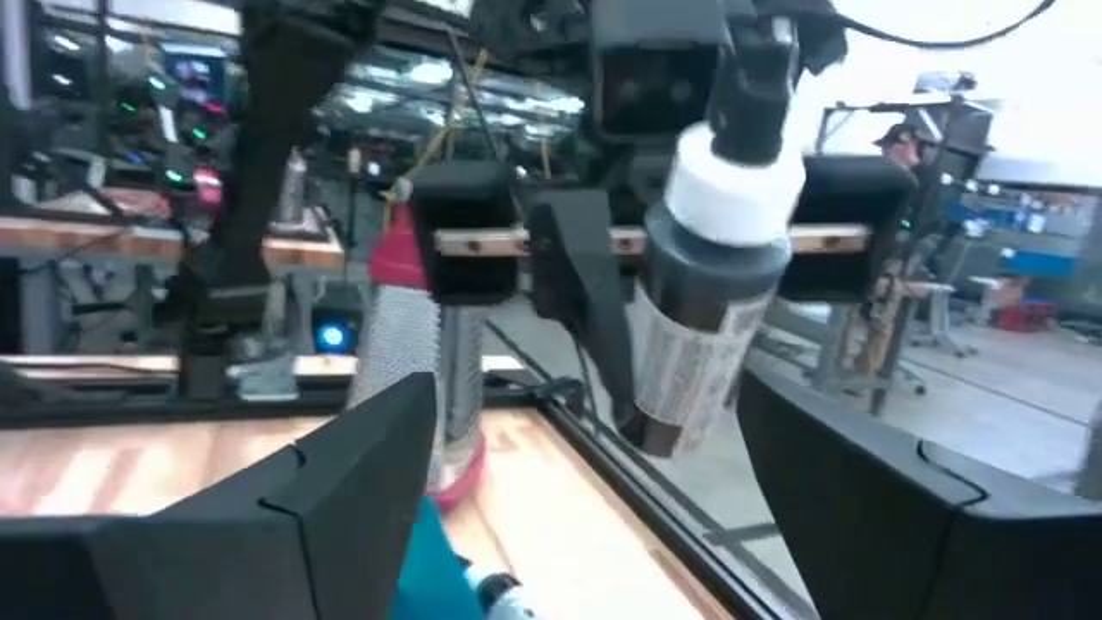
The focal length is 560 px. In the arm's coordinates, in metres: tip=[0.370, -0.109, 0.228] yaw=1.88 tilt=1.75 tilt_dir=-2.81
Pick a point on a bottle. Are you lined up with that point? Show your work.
Bottle: at (715, 295)
Spot straight below the gripper: below the picture
Error right in the picture: about 0.024 m
Error up in the picture: about 0.019 m
Picture right, in the arm's axes = (cos(yaw), sin(yaw)) = (cos(1.88), sin(1.88)) = (-0.304, 0.953)
Picture up, in the arm's axes = (-sin(yaw), cos(yaw)) = (-0.953, -0.304)
Move = error right * picture right + error up * picture up = 0.024 * (-0.304, 0.953) + 0.019 * (-0.953, -0.304) = (-0.025, 0.017) m
Target = tip + move = (0.370, -0.109) + (-0.025, 0.017) = (0.345, -0.092) m
Distance to move = sqrt((-0.025)^2 + 0.017^2) = 0.030 m
Lined up (within 0.02 m)? 0.030 >= 0.02, so no
